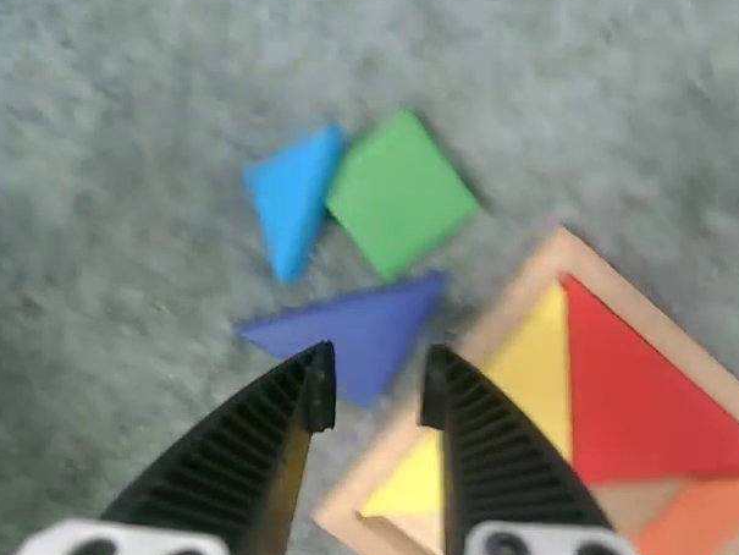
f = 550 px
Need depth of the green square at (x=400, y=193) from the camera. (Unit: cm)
16.0
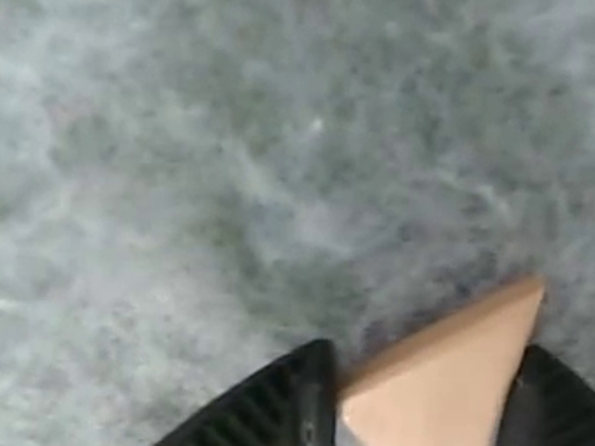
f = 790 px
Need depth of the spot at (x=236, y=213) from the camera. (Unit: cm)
11.2
